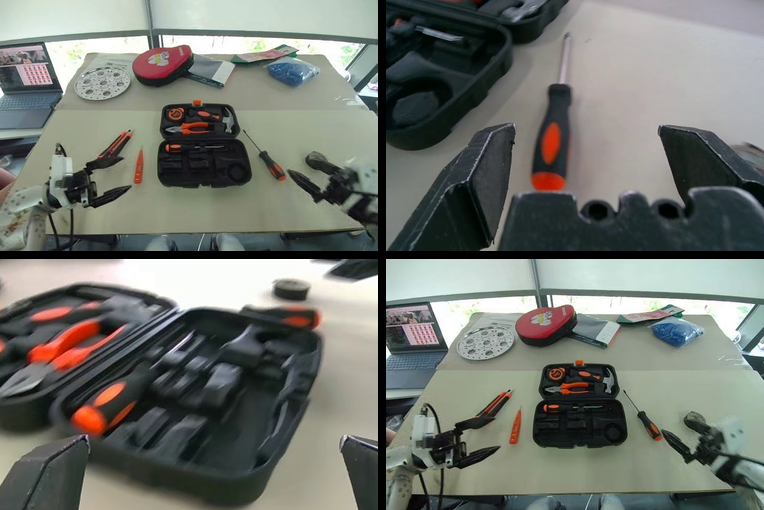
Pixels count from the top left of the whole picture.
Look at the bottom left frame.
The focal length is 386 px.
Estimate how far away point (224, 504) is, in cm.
20.5
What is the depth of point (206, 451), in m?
0.234
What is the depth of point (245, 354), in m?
0.318
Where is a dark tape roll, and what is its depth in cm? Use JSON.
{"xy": [291, 288], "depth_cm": 52.7}
